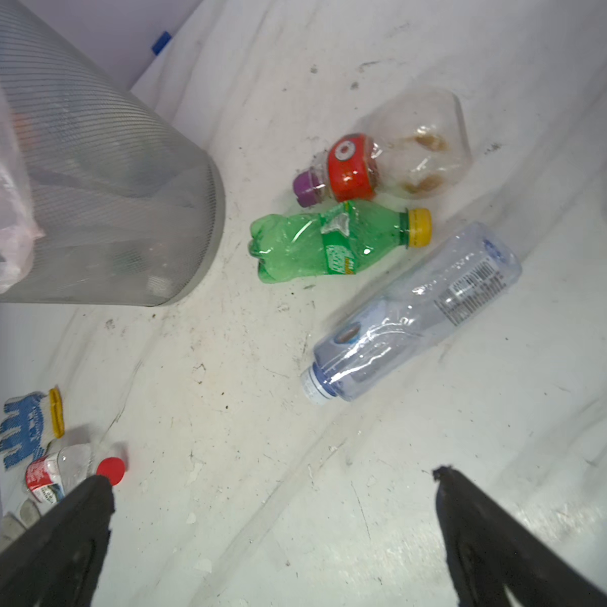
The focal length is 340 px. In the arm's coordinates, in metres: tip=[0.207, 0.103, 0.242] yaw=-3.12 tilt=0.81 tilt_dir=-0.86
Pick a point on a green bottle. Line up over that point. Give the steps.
Green bottle: at (331, 244)
Where the gripper would land: (419, 386)
Error right in the image ≈ -0.063 m
Error up in the image ≈ 0.118 m
Image right, in the arm's axes = (cos(yaw), sin(yaw)) = (cos(-3.12), sin(-3.12)) = (-1.000, -0.022)
Image up, in the arm's axes = (-sin(yaw), cos(yaw)) = (0.022, -1.000)
Move = error right × image right + error up × image up = -0.063 × (-1.000, -0.022) + 0.118 × (0.022, -1.000) = (0.066, -0.117) m
Goal = tip + move = (0.207, 0.103) + (0.066, -0.117) = (0.273, -0.014) m
Distance to move = √(0.066² + (-0.117)²) = 0.134 m
Already lined up (within 0.02 m)? 0.134 ≥ 0.02, so no
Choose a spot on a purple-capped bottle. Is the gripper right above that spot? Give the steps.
Purple-capped bottle: at (378, 158)
Where the gripper would land: (419, 386)
Error right in the image ≈ -0.018 m
Error up in the image ≈ 0.183 m
Image right, in the arm's axes = (cos(yaw), sin(yaw)) = (cos(-3.12), sin(-3.12)) = (-1.000, -0.022)
Image up, in the arm's axes = (-sin(yaw), cos(yaw)) = (0.022, -1.000)
Move = error right × image right + error up × image up = -0.018 × (-1.000, -0.022) + 0.183 × (0.022, -1.000) = (0.022, -0.183) m
Goal = tip + move = (0.207, 0.103) + (0.022, -0.183) = (0.229, -0.080) m
Distance to move = √(0.022² + (-0.183)²) = 0.184 m
Lined up (within 0.02 m)? 0.184 ≥ 0.02, so no
